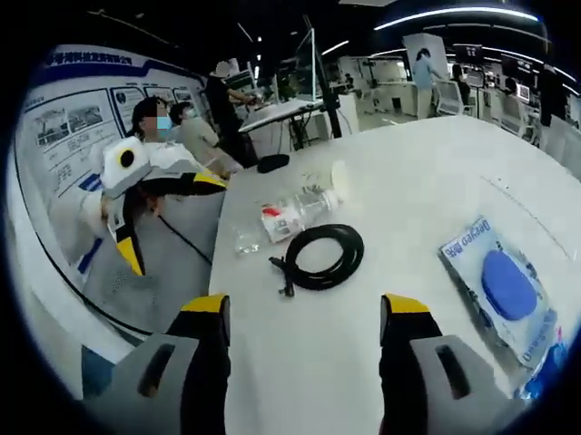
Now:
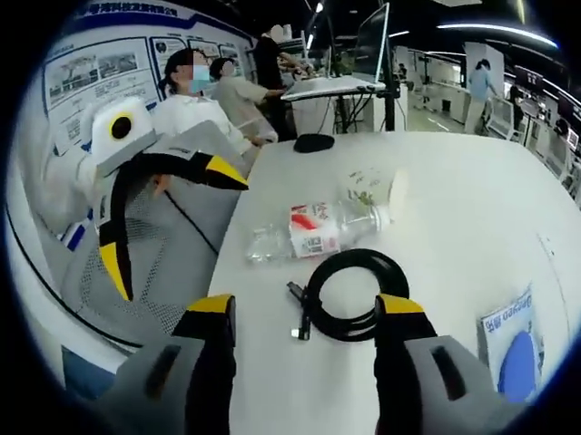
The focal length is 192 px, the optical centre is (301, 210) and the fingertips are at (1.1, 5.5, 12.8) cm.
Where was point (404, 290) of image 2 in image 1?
[360, 245]
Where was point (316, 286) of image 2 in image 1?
[292, 256]
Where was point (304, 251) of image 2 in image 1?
[277, 235]
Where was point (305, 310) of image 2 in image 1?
[286, 273]
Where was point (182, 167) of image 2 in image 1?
[174, 187]
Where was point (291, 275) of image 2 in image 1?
[271, 254]
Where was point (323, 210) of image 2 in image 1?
[284, 201]
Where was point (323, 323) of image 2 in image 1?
[302, 279]
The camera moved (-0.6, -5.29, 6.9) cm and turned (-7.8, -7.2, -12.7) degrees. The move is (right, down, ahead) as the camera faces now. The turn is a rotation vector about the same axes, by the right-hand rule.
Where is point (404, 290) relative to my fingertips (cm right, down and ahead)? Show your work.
Match in image 1: (360, 245)
Lens distortion: too large to triangulate
Depth ≈ 16.1 cm
Right of the camera ≈ 10.4 cm
Down from the camera ≈ 8.1 cm
From the fingertips = (right, down, depth) − fingertips = (10.4, 8.1, 16.1) − (1.1, 5.5, 12.8) = (9.3, 2.6, 3.3) cm
Between the fingers? no
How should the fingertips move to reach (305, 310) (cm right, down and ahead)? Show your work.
Match in image 1: (286, 273)
Lens distortion: too large to triangulate
Depth ≈ 16.9 cm
Right of the camera ≈ 0.4 cm
Down from the camera ≈ 9.8 cm
From the fingertips = (right, down, depth) − fingertips = (0.4, 9.8, 16.9) − (1.1, 5.5, 12.8) = (-0.7, 4.3, 4.1) cm
Between the fingers? no
